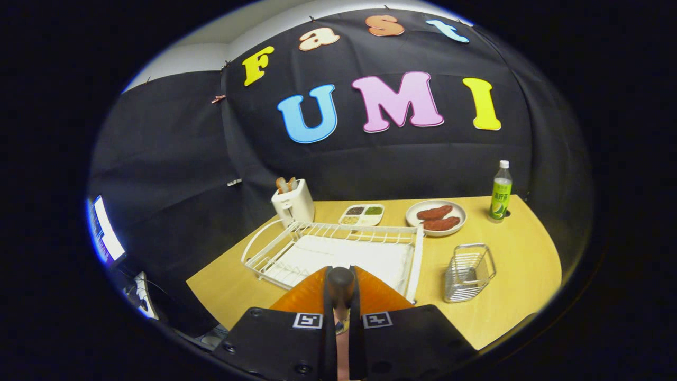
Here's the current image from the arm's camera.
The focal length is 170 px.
Input: Which one is closer up, the white dish rack at x=328, y=251 or the spot at x=286, y=224?
Output: The white dish rack at x=328, y=251.
Input: How far back from the lens is the spot at x=336, y=178? (Unit: millimeters)
Output: 827 millimeters.
Input: Estimate the true distance between the toaster at x=292, y=204 and the white dish rack at x=328, y=251. (Unit: millimeters)
Output: 233 millimeters.
Input: Which is the more distant of the spot at x=280, y=181 and the spot at x=431, y=303?
Output: The spot at x=280, y=181.
